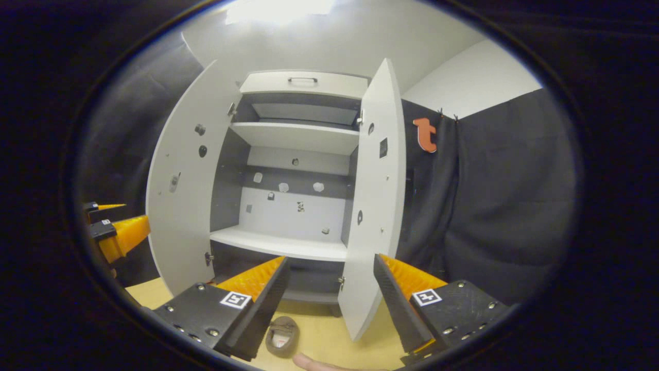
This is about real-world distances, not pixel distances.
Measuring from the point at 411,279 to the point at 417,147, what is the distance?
3.310 feet

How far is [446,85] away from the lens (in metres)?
1.097

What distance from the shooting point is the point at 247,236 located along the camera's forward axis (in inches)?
22.51

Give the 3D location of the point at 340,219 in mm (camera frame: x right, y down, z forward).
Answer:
(45, 164, 781)

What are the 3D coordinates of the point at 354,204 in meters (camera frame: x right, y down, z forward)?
(0.069, 0.052, 0.477)

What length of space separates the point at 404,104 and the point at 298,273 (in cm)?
129.7

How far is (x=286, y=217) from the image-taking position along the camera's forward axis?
2.492 ft

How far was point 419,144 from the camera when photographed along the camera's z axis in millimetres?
900

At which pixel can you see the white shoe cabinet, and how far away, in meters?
(304, 84), 0.511 meters

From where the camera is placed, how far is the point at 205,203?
42.0 centimetres

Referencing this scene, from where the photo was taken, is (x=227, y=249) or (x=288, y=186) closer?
(x=227, y=249)

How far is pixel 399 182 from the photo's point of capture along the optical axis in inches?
9.46

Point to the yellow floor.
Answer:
[319,340]

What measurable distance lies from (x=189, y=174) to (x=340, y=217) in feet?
2.150

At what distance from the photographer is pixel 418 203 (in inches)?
35.52

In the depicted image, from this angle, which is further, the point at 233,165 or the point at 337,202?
the point at 337,202

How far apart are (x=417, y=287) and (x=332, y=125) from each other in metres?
0.836

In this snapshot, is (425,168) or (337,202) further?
(425,168)

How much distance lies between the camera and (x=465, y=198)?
82.6cm
